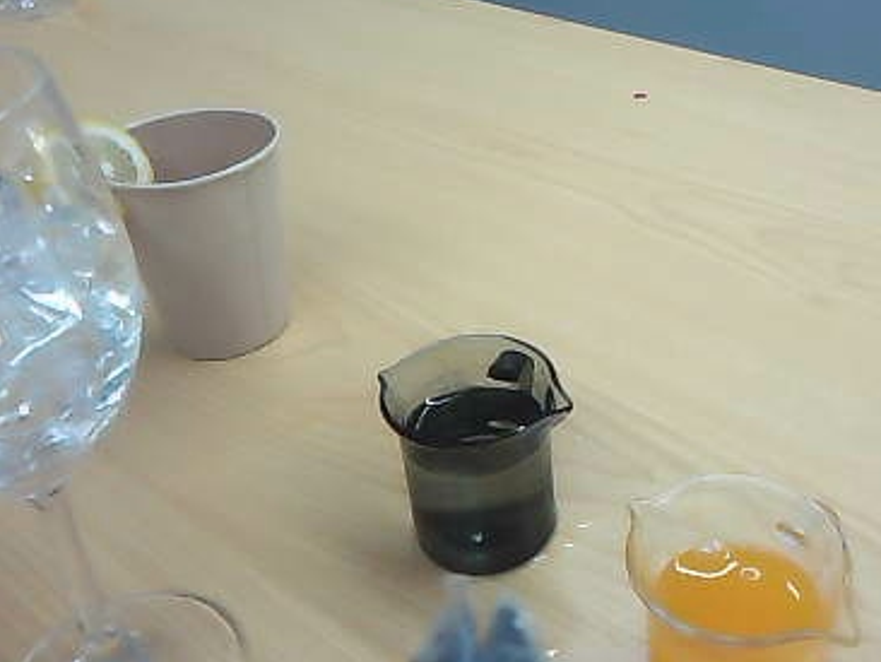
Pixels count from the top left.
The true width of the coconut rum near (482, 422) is 4.6 cm.
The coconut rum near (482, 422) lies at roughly 36.9 cm from the camera.
